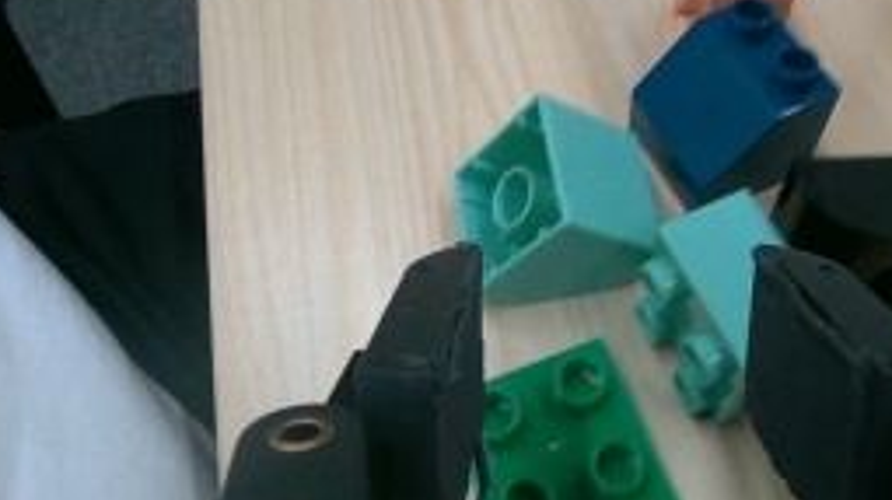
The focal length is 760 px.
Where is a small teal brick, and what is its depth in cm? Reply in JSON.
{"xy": [561, 218], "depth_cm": 15.2}
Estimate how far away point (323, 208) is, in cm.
17.9
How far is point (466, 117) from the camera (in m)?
0.19
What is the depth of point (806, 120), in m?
0.16
